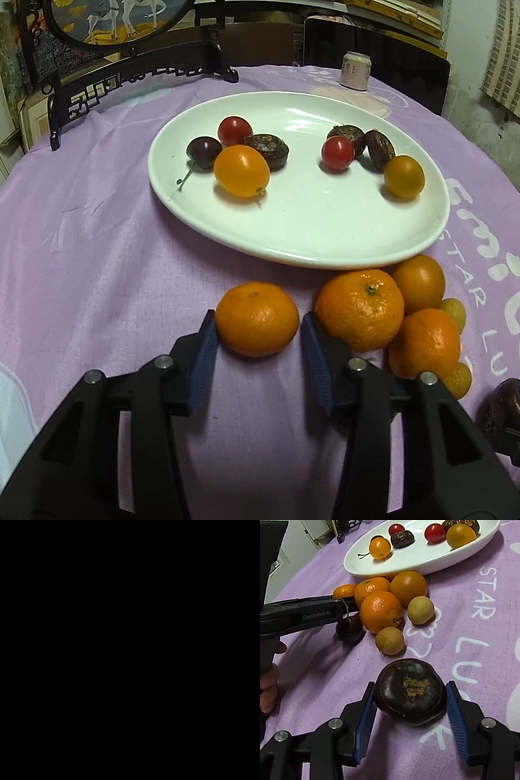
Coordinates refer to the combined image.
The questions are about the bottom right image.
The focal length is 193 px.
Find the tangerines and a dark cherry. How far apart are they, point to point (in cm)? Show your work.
Tangerines: pixel (381, 610), depth ≈ 16.7 cm
Dark cherry: pixel (350, 628), depth ≈ 18.1 cm
Gap across the image ≈ 3.7 cm
Depth gap = 18.1 - 16.7 = 1.4 cm
Straight-line distance = √(gap across the image² + depth gap²) = √(3.7² + 1.4²) = 4.0 cm
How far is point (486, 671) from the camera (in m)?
0.128
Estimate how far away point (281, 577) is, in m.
1.125
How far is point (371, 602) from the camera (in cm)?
17.0
